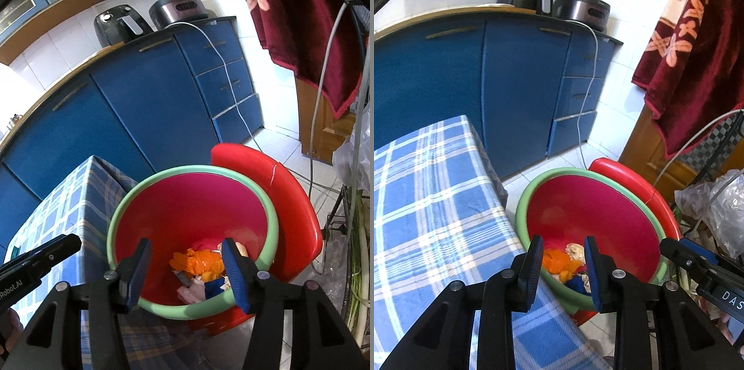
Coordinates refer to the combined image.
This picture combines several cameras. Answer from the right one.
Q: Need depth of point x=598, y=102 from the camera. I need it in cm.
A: 105.7 cm
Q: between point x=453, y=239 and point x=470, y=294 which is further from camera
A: point x=453, y=239
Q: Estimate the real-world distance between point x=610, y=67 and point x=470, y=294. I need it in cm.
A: 117.0 cm
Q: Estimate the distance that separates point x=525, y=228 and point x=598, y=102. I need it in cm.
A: 108.4 cm
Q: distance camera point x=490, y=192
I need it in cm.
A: 18.2 cm
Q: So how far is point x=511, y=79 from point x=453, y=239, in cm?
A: 59.1 cm
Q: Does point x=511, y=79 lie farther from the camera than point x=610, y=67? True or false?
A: false
